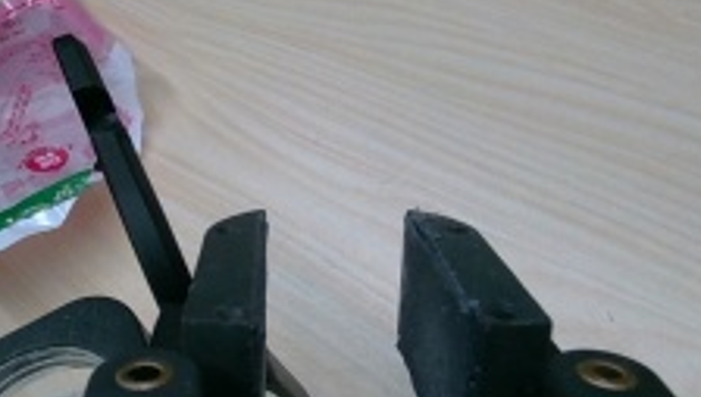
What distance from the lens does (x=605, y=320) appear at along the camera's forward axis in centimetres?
24.8

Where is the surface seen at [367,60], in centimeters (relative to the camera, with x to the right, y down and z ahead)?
(0.8, -7.0, 35.3)

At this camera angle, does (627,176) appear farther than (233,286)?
Yes

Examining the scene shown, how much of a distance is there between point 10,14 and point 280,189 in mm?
222

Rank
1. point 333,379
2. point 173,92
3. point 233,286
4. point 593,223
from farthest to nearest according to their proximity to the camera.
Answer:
point 173,92 > point 593,223 > point 333,379 > point 233,286

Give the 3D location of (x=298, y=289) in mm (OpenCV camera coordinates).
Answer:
(-21, 37, 272)

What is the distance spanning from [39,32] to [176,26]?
3.08 inches

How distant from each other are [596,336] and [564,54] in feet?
0.485

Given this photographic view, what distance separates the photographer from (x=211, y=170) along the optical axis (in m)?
0.321

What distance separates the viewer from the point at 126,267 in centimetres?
29.1

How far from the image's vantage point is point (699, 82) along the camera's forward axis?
31.3 cm

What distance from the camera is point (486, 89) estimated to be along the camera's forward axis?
0.329 m

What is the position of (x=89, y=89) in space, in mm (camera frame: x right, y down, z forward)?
(-44, -18, 110)

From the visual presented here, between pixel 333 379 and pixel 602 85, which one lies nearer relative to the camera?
pixel 333 379

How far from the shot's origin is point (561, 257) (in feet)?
0.873

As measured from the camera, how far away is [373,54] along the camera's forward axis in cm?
35.6

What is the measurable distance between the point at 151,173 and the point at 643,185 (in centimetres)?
21.7

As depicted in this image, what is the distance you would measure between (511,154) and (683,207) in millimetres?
68

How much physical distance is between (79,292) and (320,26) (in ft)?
0.631

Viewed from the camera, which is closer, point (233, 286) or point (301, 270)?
point (233, 286)

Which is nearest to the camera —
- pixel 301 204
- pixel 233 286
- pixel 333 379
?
pixel 233 286

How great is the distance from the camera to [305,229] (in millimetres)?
291

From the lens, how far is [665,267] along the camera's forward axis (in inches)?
10.16
